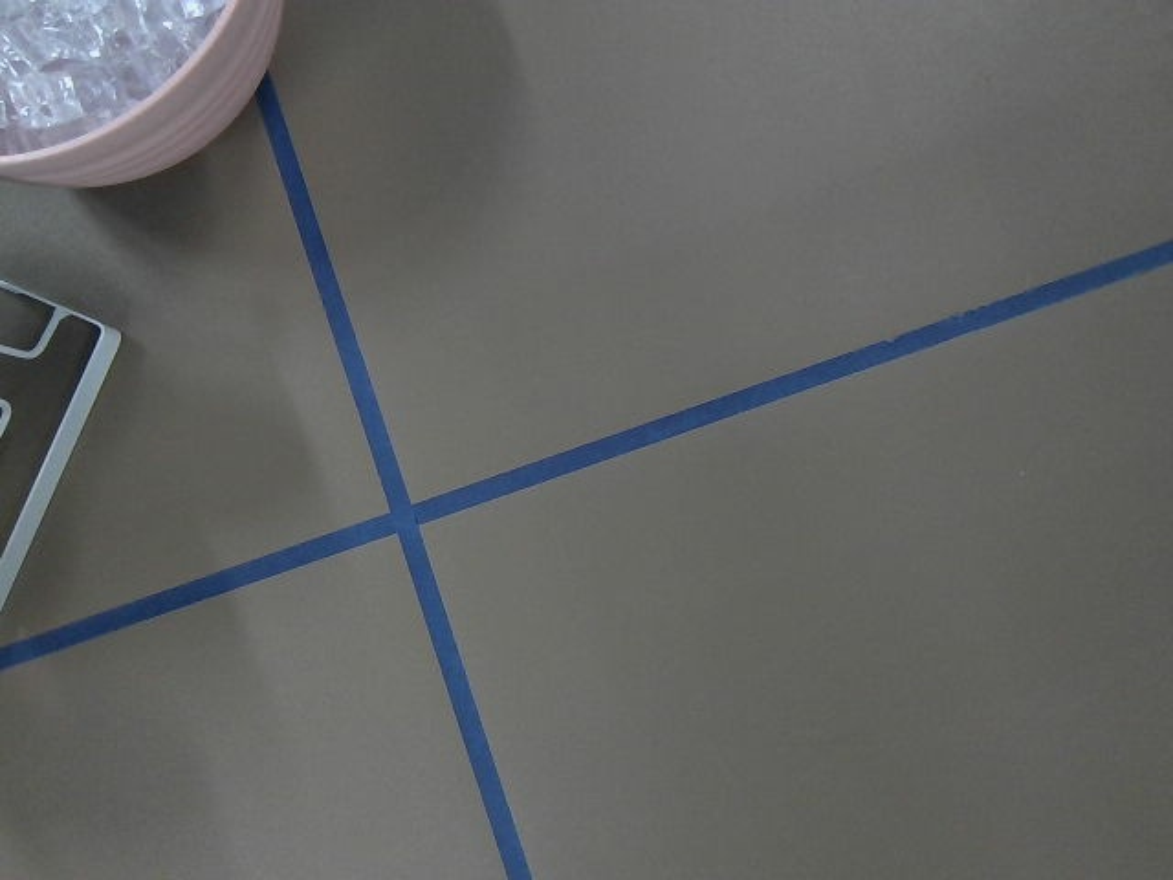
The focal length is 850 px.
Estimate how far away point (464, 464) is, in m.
0.39
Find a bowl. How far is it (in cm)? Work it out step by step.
Pixel: (180, 118)
Edge pixels: (54, 184), (277, 32)
Size in the image = sqrt((277 - 54)^2 + (184 - 32)^2) = 270 px
Physical size ≈ 10.7 cm
Distance = focal length * physical size / size in the image = 850 * 10.7 / 270 = 33.7 cm
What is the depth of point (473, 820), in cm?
37.5
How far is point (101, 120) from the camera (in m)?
0.34
